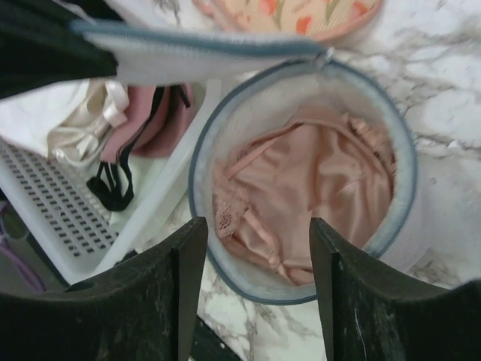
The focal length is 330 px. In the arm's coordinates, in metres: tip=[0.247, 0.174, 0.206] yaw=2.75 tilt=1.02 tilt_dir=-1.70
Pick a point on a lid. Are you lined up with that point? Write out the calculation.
Lid: pixel (164, 56)
Where the gripper would land if lowered vertically: (339, 215)
Gap right in the image ~ -0.025 m
Gap up in the image ~ 0.070 m
Image right, in the arm's axes = (cos(yaw), sin(yaw)) = (cos(2.75), sin(2.75)) = (-0.924, 0.382)
Image up, in the arm's axes = (-sin(yaw), cos(yaw)) = (-0.382, -0.924)
Move = gap right * image right + gap up * image up = -0.025 * (-0.924, 0.382) + 0.070 * (-0.382, -0.924) = (-0.004, -0.074) m
New position = tip + move = (0.247, 0.174) + (-0.004, -0.074) = (0.243, 0.100) m
Length of the move = sqrt((-0.004)**2 + (-0.074)**2) = 0.074 m
Lined up (within 0.02 m)? 0.074 >= 0.02, so no
